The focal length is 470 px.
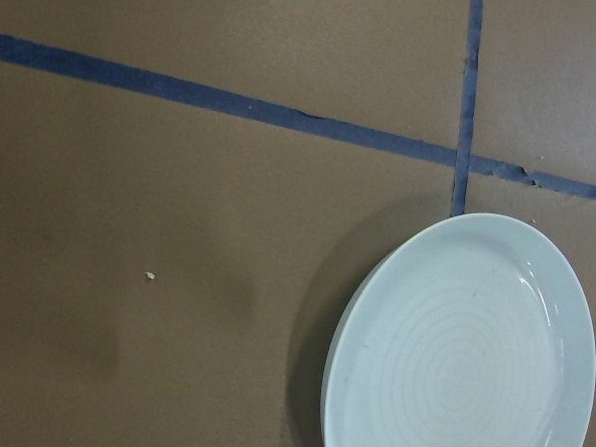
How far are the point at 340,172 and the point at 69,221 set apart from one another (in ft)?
0.403

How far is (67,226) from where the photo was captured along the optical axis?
0.182 metres

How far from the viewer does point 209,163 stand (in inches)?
8.06

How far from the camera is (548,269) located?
0.911 ft

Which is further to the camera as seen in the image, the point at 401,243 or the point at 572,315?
the point at 572,315

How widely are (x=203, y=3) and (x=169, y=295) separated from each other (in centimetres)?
12.7

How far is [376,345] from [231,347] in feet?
0.247

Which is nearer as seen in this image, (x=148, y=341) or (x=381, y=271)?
(x=148, y=341)

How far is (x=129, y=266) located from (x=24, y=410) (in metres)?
0.065

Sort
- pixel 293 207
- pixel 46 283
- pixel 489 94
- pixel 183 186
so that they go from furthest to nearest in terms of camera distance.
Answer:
pixel 489 94, pixel 293 207, pixel 183 186, pixel 46 283

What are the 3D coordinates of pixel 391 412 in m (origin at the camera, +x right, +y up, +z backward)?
(0.048, -0.098, -0.242)

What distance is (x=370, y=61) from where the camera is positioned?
239mm

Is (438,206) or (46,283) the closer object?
(46,283)

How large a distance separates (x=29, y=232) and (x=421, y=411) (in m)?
0.207

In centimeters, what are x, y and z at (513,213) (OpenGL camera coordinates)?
(13.1, 0.6, -28.3)

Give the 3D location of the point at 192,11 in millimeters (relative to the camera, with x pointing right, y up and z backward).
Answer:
(-45, 91, -201)

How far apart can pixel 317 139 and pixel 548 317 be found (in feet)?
0.613

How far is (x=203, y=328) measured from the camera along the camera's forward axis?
0.205 metres

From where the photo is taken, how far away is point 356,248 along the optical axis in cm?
23.7

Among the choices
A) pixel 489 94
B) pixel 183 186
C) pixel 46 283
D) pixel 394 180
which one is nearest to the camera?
pixel 46 283

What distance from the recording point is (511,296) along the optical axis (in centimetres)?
27.7

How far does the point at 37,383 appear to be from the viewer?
178 millimetres

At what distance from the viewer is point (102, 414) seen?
7.39 inches
